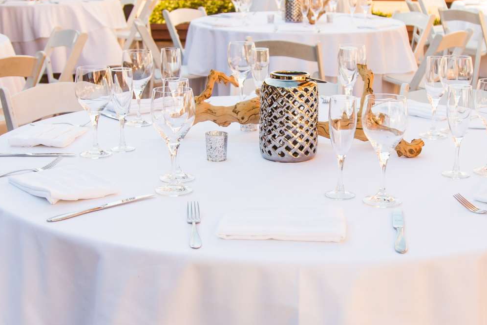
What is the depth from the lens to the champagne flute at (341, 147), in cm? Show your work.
Opposite edges: (343, 94), (339, 199)
True span across the view: about 22.9 cm
Apparent span = sqrt((343 - 339)^2 + (199 - 94)^2) = 105 px
Focal length: about 730 px
Depth = focal length * true span / apparent span = 730 * 22.9 / 105 = 159.2 cm
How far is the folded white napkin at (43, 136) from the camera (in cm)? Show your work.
Opposite edges: (10, 134), (80, 136)
True span across the view: about 20.9 cm
Apparent span = sqrt((80 - 10)^2 + (136 - 134)^2) = 70 px
Depth = focal length * true span / apparent span = 730 * 20.9 / 70 = 218.0 cm
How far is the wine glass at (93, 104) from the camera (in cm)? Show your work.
Opposite edges: (91, 68), (91, 158)
True span across the view: about 26.1 cm
Apparent span = 158 - 68 = 90 px
Depth = focal length * true span / apparent span = 730 * 26.1 / 90 = 211.7 cm
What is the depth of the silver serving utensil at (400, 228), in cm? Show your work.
Opposite edges: (396, 208), (401, 253)
True span across the view: about 9.3 cm
Apparent span = sqrt((401 - 396)^2 + (253 - 208)^2) = 45 px
Depth = focal length * true span / apparent span = 730 * 9.3 / 45 = 150.9 cm
